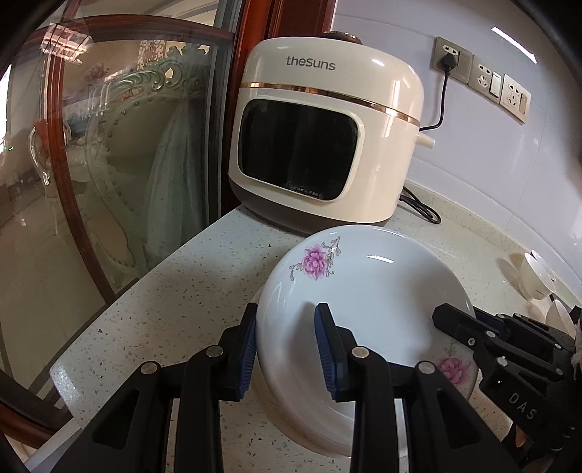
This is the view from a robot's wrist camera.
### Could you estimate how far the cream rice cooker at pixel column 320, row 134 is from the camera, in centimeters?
~16.3 cm

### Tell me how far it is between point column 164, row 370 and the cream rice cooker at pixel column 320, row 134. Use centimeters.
~18.4 cm

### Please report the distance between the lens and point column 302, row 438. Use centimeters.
~6.8 cm

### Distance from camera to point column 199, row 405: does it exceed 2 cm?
yep

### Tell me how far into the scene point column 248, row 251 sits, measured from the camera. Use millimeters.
~219 mm

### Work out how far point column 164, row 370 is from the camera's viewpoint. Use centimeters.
~6.5 cm

